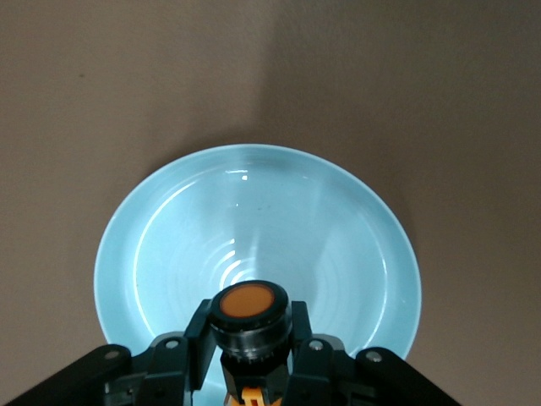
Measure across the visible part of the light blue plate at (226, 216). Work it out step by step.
Physical size ≈ 17.7 cm
Edges: (99, 248), (413, 252)
Apparent size = sqrt((413 - 99)^2 + (252 - 248)^2) = 314 px
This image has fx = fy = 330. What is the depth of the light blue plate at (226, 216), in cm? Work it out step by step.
Distance from the camera = focal length * physical size / apparent size = 330 * 17.7 / 314 = 18.6 cm
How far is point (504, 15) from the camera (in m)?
0.160
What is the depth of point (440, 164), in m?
0.181
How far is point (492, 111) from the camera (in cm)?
17.2
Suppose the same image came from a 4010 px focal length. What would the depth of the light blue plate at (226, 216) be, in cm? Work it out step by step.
Distance from the camera = focal length * physical size / apparent size = 4010 * 17.7 / 314 = 226.0 cm
